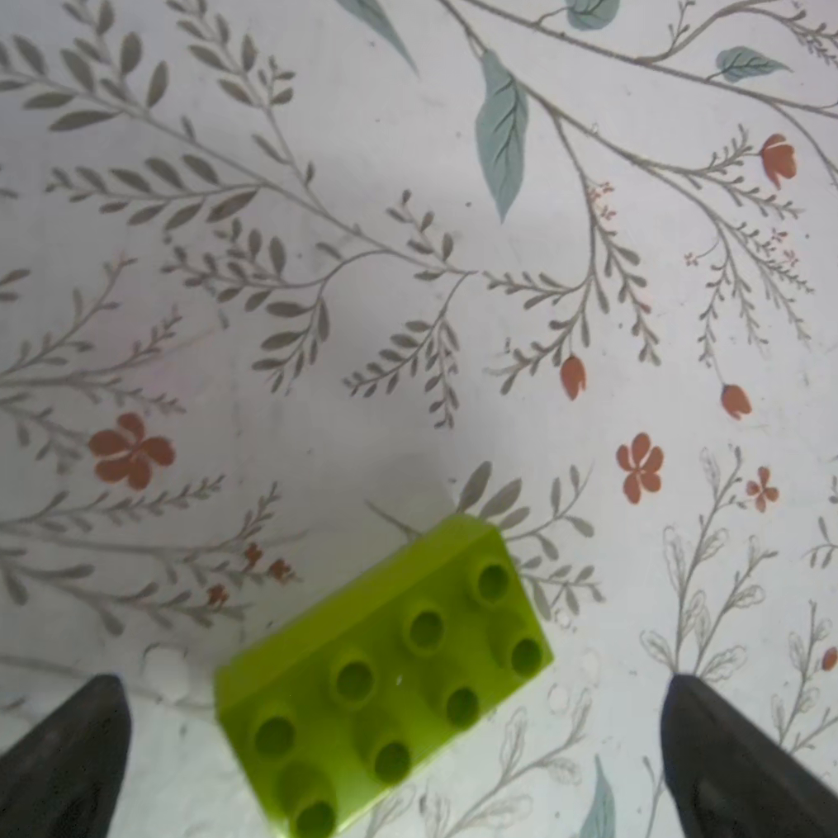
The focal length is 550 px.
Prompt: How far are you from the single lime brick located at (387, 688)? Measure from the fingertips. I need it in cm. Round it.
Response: 1 cm

